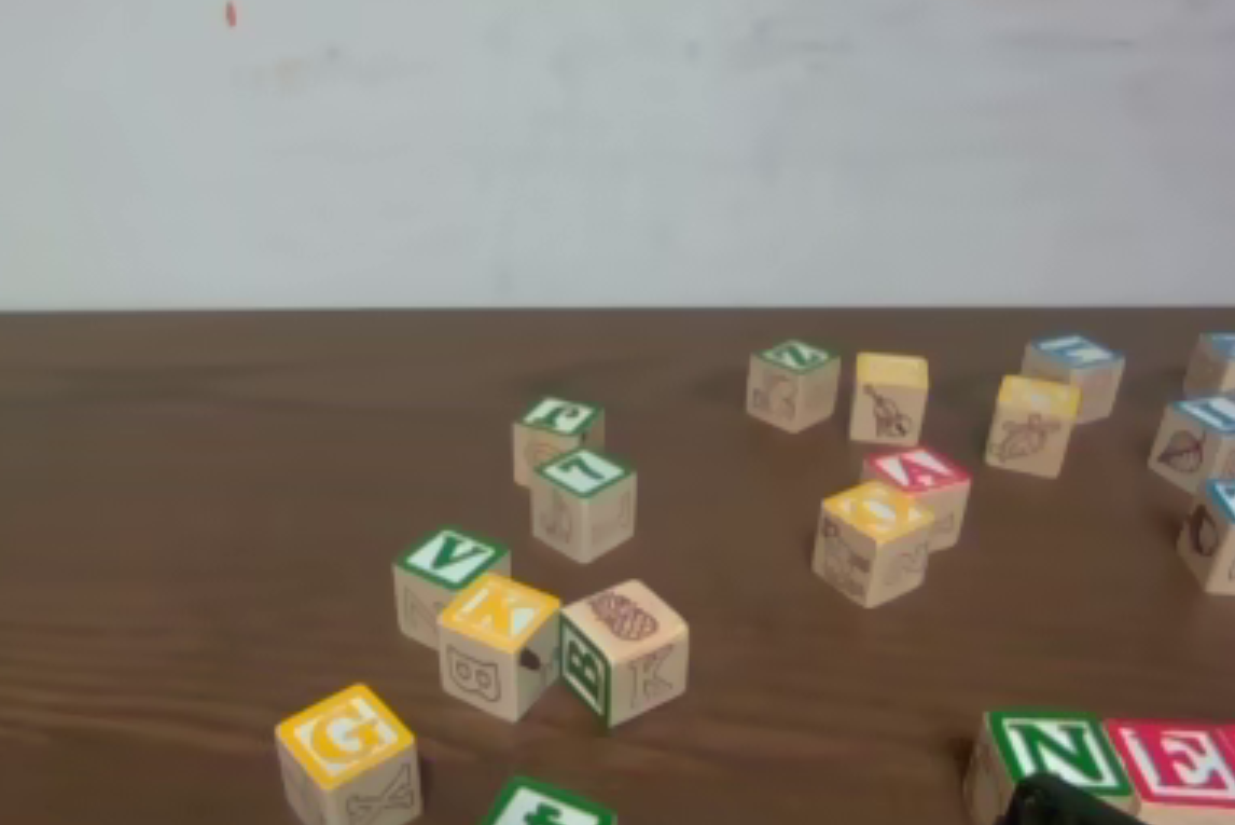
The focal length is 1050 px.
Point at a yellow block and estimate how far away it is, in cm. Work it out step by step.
Position in the image: (344, 736)
Endpoints: (298, 760), (389, 709)
Apparent size = √((389 - 298)² + (760 - 709)²) = 104 px
Real size ≈ 2.9 cm
Distance from the camera = focal length × real size / apparent size = 1050 × 2.9 / 104 = 29.3 cm
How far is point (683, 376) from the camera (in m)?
0.537
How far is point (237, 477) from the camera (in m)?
0.473
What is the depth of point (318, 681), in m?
0.356
